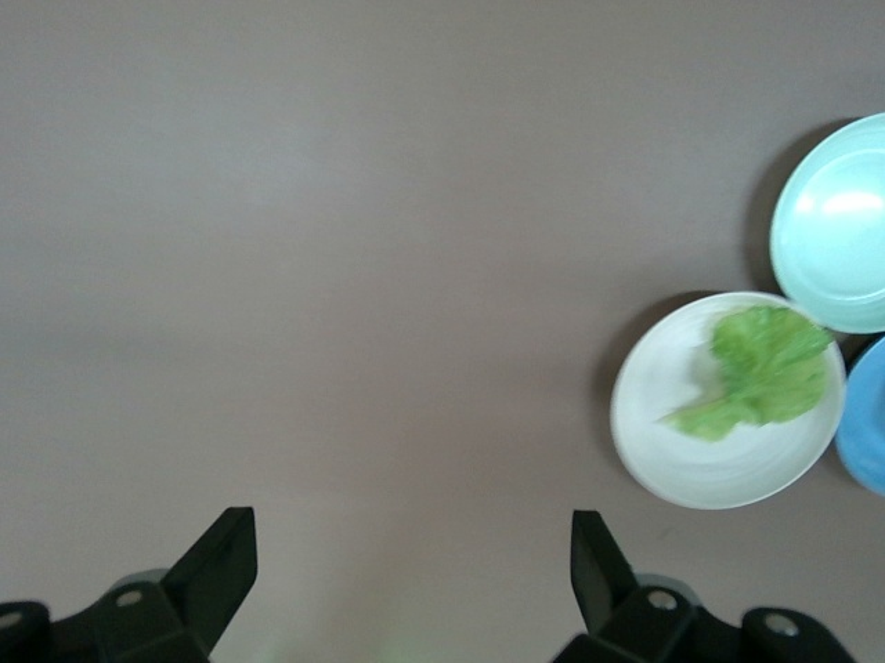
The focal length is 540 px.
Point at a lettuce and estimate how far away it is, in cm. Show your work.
Position in the image: (766, 348)
Edges: (732, 428), (794, 313)
Apparent size = sqrt((794 - 732)^2 + (428 - 313)^2) = 131 px
True size: about 12.9 cm
Distance = focal length * true size / apparent size = 540 * 12.9 / 131 = 53.2 cm
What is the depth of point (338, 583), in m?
0.606
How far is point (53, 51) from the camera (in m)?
0.483
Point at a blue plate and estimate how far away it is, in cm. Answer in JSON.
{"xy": [862, 427], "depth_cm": 54.3}
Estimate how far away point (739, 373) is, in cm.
52.9
